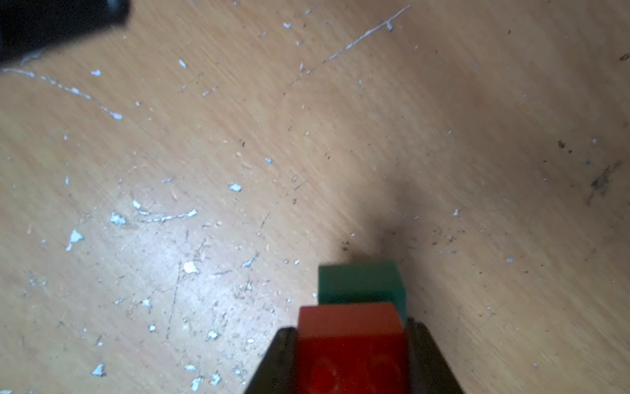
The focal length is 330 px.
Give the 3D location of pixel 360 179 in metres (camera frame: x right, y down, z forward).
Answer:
(0.029, -0.011, 0.196)

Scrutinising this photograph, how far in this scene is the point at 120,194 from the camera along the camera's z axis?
7.85 inches

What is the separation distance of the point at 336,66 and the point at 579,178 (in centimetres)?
16.9

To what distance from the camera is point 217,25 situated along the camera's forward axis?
183 mm

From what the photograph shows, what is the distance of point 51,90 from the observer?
0.190 meters

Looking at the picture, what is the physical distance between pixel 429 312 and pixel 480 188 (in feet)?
0.263

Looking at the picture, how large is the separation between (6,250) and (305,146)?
0.595 ft

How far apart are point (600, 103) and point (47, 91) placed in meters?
0.332

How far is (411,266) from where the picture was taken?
205 mm

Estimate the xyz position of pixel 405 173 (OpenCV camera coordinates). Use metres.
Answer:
(0.056, -0.014, 0.196)

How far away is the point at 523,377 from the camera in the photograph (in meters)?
0.216

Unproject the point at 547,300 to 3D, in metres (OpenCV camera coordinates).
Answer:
(0.151, 0.062, 0.208)

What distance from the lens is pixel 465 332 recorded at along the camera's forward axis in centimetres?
21.2

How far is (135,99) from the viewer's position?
7.49 inches

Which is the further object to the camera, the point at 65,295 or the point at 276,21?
the point at 65,295

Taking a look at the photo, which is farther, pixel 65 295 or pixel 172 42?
pixel 65 295

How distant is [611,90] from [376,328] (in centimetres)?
22.0

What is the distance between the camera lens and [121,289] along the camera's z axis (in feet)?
0.684

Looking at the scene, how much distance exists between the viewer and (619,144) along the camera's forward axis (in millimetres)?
193

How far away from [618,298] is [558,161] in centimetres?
9.6
